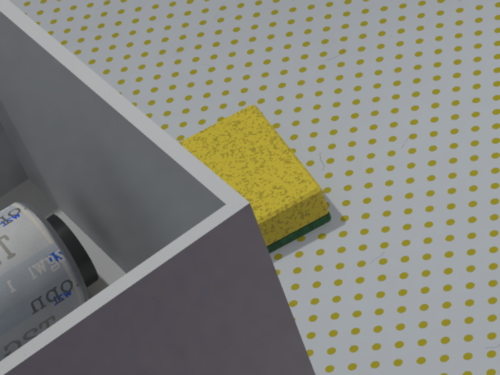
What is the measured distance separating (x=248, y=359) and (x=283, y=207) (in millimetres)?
235

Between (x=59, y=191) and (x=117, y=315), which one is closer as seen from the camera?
(x=117, y=315)

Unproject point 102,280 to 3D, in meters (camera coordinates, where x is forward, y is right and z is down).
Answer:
(1.196, -0.095, 0.060)

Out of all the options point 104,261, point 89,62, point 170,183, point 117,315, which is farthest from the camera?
point 89,62

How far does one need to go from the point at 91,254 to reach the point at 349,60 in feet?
0.756

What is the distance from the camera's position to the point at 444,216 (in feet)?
3.800

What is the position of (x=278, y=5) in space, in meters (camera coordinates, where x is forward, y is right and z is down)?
(1.358, 0.021, -0.133)

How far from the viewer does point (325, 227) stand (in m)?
1.180

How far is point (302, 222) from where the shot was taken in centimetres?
117.2

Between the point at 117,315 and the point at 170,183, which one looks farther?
the point at 170,183

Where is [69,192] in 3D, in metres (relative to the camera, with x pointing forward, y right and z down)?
(1.195, -0.116, 0.003)

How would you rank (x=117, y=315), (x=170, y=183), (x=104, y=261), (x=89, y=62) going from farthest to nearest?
1. (x=89, y=62)
2. (x=104, y=261)
3. (x=170, y=183)
4. (x=117, y=315)

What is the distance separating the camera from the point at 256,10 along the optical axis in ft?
4.462

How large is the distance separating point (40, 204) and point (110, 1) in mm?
219

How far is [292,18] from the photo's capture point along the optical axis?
134.2 cm

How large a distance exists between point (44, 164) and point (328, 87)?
20.6cm

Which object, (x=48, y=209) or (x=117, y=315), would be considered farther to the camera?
(x=48, y=209)

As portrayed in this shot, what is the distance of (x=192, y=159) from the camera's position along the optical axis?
92.1 cm

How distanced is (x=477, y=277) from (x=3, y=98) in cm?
32.7

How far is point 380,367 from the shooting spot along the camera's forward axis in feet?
3.559

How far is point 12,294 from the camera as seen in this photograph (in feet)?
3.326

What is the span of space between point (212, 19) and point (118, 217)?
29.3 cm

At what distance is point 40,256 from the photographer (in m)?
1.021
